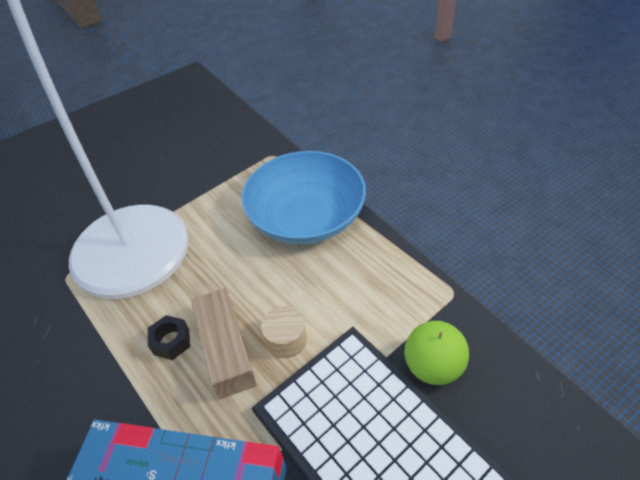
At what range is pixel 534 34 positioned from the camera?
7.139 feet

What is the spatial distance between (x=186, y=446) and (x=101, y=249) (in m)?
0.296

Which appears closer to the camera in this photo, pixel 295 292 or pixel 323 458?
pixel 323 458

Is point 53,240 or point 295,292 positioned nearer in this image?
point 295,292

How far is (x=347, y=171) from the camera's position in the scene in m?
0.639

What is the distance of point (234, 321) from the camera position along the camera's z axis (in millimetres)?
498

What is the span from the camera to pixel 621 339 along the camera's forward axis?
3.972 ft

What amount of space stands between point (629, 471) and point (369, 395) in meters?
0.226

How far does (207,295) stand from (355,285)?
164mm

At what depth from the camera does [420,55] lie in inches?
83.60

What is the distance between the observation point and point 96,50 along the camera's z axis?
2338mm

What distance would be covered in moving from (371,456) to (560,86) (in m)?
1.897

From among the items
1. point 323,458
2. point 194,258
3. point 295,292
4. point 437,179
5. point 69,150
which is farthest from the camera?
point 437,179

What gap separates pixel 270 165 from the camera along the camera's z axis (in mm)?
648

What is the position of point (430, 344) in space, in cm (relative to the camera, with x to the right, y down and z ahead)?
(10.0, 9.5, 44.9)

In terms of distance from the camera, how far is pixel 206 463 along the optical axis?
1.281 feet

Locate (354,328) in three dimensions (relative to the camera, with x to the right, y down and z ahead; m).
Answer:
(0.036, 0.091, 0.510)
